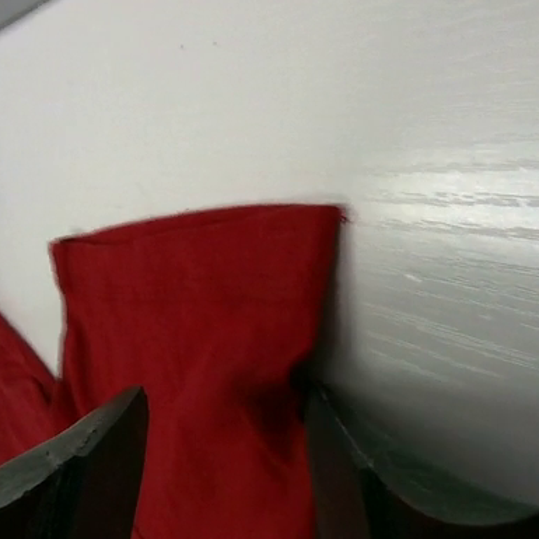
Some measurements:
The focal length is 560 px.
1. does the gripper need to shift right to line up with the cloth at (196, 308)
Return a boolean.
False
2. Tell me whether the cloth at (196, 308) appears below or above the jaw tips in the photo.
Above.
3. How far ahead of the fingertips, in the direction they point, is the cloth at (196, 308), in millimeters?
43 millimeters.
